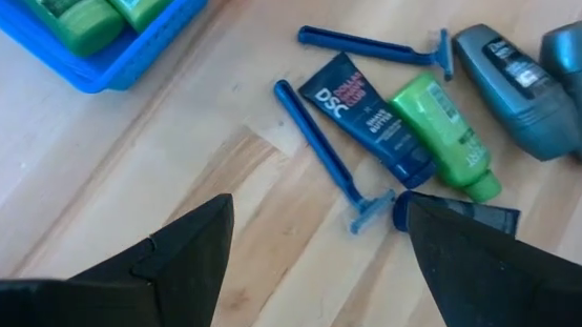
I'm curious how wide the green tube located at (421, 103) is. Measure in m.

about 0.031m

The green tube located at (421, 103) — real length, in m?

about 0.099m

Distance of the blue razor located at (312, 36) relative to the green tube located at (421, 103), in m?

about 0.089m

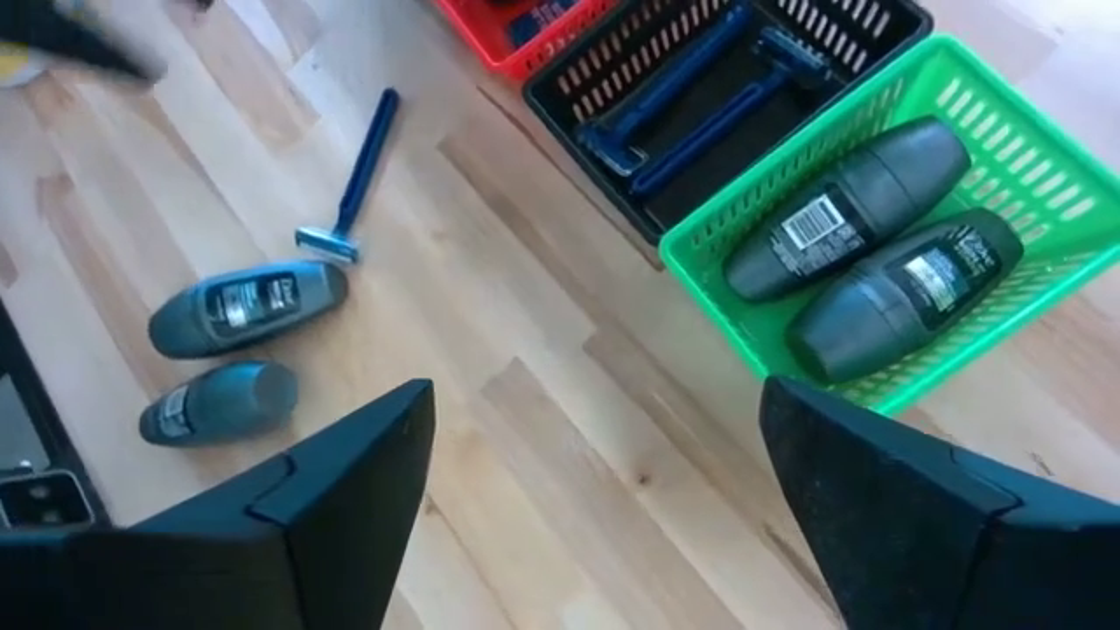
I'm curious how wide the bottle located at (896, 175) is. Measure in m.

about 0.041m

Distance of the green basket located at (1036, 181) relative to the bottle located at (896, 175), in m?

about 0.057m

